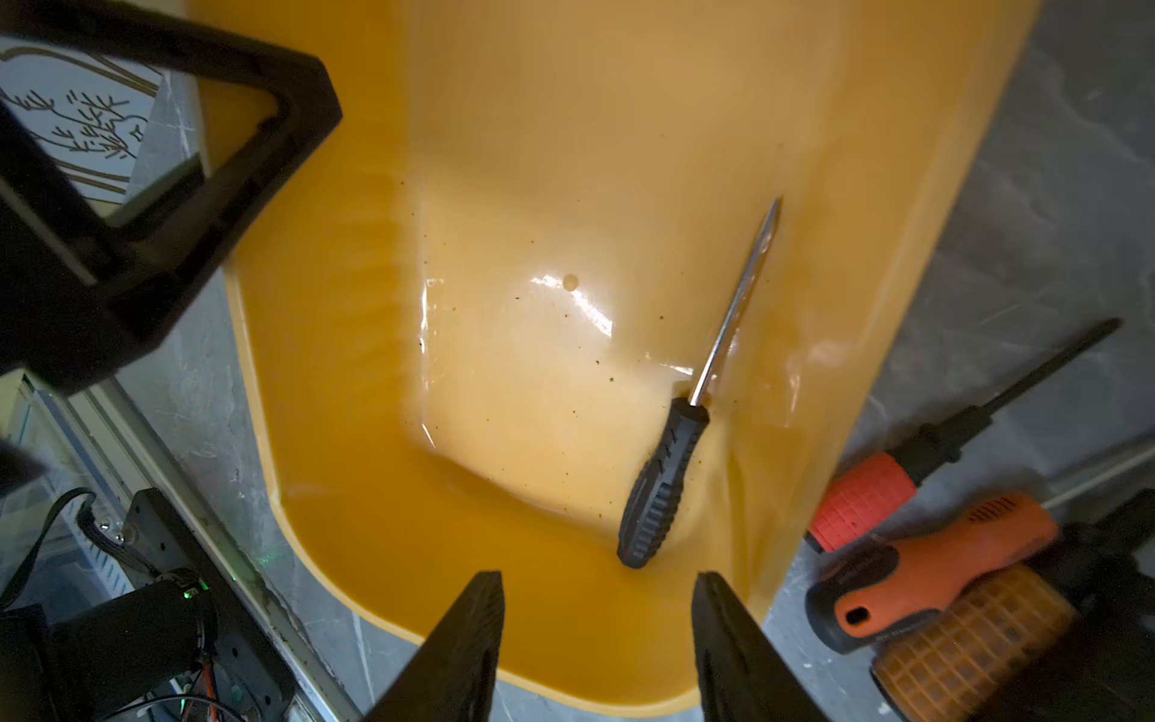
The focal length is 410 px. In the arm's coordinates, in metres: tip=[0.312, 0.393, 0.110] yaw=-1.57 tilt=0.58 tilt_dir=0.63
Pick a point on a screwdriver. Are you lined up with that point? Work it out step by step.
Screwdriver: pixel (662, 488)
Going straight down, the gripper lands at: (650, 497)
Offset right in the picture ≈ 0.005 m
Offset up in the picture ≈ 0.004 m
Picture right, in the arm's axes = (cos(yaw), sin(yaw)) = (cos(-1.57), sin(-1.57)) = (0.001, -1.000)
Picture up, in the arm's axes = (-sin(yaw), cos(yaw)) = (1.000, 0.001)
Move = offset right × picture right + offset up × picture up = 0.005 × (0.001, -1.000) + 0.004 × (1.000, 0.001) = (0.004, -0.005) m
Goal = tip + move = (0.312, 0.393) + (0.004, -0.005) = (0.316, 0.388) m
Length of the move = √(0.004² + (-0.005)²) = 0.006 m
Lined up (within 0.02 m)? 0.006 < 0.02, so yes
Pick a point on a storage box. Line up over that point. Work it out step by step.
Storage box: pixel (562, 157)
Going straight down, the gripper lands at: (650, 497)
Offset right in the picture ≈ -0.030 m
Offset up in the picture ≈ 0.123 m
Picture right, in the arm's axes = (cos(yaw), sin(yaw)) = (cos(-1.57), sin(-1.57)) = (0.001, -1.000)
Picture up, in the arm's axes = (-sin(yaw), cos(yaw)) = (1.000, 0.001)
Move = offset right × picture right + offset up × picture up = -0.030 × (0.001, -1.000) + 0.123 × (1.000, 0.001) = (0.123, 0.030) m
Goal = tip + move = (0.312, 0.393) + (0.123, 0.030) = (0.435, 0.423) m
Length of the move = √(0.123² + 0.030²) = 0.127 m
Lined up to begin with (within 0.02 m)? 0.127 ≥ 0.02, so no
